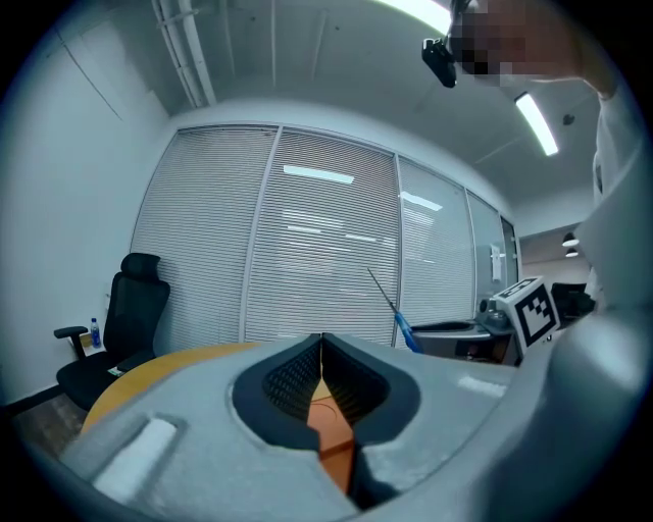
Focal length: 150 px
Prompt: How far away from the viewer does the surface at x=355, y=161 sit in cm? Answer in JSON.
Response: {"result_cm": 120.7}

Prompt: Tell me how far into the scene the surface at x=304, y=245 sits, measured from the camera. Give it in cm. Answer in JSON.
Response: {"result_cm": 103.5}

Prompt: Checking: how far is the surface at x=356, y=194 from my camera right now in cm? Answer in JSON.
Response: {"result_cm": 116.3}

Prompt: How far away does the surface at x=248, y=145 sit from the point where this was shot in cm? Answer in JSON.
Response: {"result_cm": 104.6}

